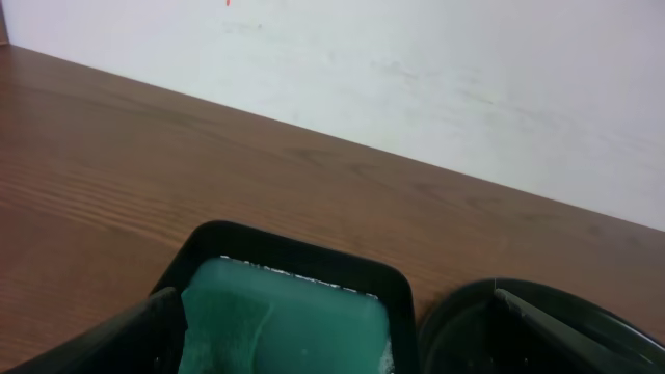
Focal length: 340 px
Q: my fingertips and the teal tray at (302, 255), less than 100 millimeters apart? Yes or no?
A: no
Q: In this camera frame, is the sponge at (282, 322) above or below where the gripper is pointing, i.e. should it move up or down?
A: down
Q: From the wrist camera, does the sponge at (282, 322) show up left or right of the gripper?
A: left
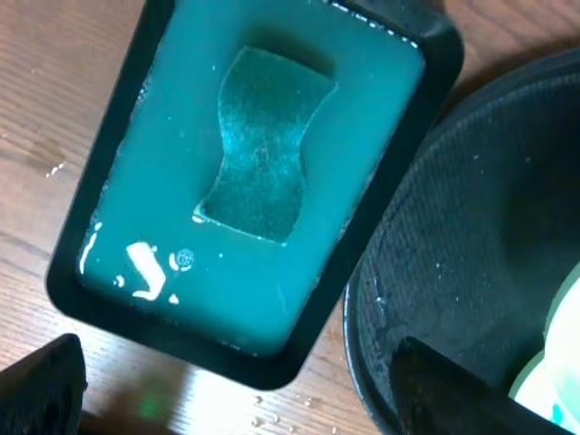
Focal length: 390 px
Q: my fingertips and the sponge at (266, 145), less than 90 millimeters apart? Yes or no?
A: no
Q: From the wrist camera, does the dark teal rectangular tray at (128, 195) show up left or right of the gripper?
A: left
